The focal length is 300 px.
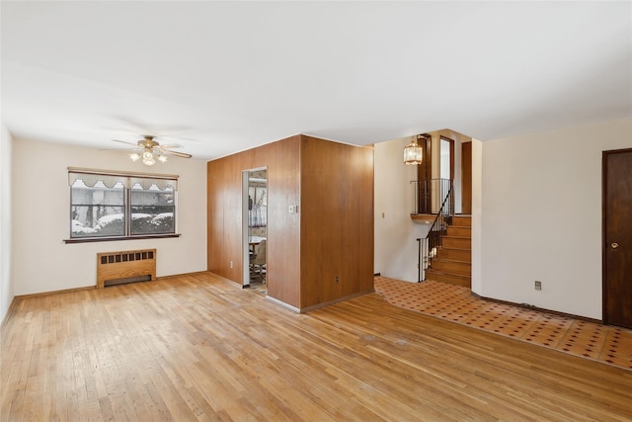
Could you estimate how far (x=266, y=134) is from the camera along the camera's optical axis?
4500 millimetres

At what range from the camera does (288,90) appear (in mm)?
2803

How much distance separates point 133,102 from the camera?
3135 millimetres

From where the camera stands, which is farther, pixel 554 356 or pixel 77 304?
pixel 77 304

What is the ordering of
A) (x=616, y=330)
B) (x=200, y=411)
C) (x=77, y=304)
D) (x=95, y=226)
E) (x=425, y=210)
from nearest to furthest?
(x=200, y=411)
(x=616, y=330)
(x=77, y=304)
(x=95, y=226)
(x=425, y=210)

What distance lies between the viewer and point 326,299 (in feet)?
15.4

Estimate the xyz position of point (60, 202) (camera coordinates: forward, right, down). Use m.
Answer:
(5.32, -4.60, -0.16)

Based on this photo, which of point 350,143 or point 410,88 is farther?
point 350,143

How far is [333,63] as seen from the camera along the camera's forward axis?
2270 millimetres

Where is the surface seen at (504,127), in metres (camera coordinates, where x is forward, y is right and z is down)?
(4.10, 2.61, -1.15)

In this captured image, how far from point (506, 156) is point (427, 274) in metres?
2.91

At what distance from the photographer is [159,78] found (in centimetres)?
256

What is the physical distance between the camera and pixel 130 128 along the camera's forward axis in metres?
4.18

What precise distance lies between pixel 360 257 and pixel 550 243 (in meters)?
2.79

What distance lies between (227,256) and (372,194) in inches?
129

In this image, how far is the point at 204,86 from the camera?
2.74 meters

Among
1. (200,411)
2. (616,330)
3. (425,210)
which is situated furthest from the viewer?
(425,210)

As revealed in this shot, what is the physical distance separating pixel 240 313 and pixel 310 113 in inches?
117

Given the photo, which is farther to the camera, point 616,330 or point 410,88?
point 616,330

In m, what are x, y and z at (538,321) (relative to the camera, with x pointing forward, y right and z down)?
(4.00, 3.01, 1.49)

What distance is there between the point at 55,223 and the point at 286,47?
5651mm

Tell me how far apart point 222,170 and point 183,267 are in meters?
2.39

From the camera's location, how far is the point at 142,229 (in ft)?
20.6
